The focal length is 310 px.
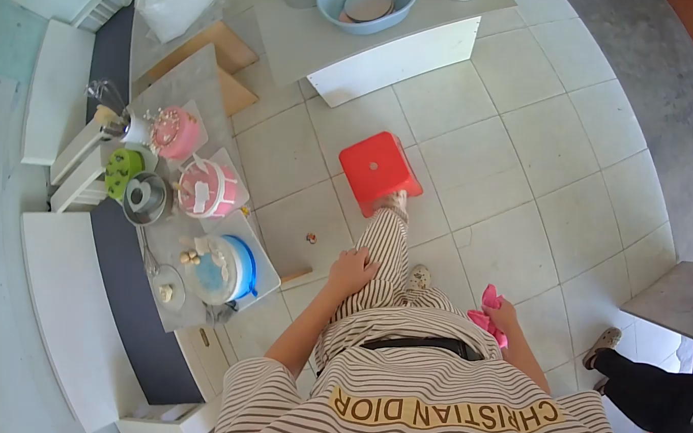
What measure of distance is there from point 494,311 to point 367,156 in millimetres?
687

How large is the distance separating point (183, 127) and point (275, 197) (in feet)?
1.94

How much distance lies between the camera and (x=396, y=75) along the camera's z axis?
1228 mm

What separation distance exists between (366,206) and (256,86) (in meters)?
0.90

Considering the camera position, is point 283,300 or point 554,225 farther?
point 283,300

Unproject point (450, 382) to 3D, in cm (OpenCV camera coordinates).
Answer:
(10.3, 16.9, 27.2)

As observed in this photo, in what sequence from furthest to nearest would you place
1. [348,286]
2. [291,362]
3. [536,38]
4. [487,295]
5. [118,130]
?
[536,38] → [118,130] → [487,295] → [348,286] → [291,362]

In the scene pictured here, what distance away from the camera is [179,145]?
3.100 feet

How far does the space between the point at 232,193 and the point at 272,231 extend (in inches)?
20.65

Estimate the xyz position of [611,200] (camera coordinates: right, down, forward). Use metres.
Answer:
(1.247, -0.075, 1.084)

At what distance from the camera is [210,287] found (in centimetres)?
83.0

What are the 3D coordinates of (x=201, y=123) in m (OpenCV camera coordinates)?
(-0.519, -0.328, 0.993)

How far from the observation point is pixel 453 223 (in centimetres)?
124.2

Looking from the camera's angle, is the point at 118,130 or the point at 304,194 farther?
the point at 304,194

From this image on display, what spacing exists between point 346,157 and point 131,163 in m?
0.84

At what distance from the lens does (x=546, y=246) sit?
45.44 inches

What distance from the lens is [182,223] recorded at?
3.189 ft

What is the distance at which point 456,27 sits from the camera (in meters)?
0.96

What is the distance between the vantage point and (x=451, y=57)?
117.9cm

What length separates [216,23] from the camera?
1040 mm

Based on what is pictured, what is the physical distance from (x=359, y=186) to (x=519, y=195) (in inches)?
27.29

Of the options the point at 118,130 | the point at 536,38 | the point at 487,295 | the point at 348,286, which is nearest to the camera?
the point at 348,286

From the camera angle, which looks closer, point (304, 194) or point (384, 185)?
point (384, 185)
